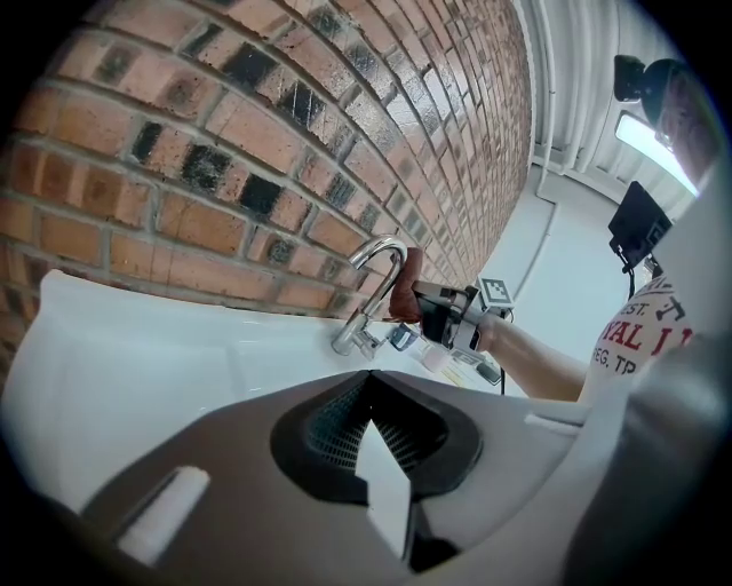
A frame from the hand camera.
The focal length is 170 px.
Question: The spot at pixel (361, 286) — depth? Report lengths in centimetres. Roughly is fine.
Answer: 41 centimetres

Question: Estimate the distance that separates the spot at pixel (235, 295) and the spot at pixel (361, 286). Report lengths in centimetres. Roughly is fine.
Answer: 26 centimetres

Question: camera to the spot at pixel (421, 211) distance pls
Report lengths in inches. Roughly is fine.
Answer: 15 inches

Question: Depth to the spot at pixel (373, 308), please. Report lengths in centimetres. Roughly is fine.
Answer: 35 centimetres

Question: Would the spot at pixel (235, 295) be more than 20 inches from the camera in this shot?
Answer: no

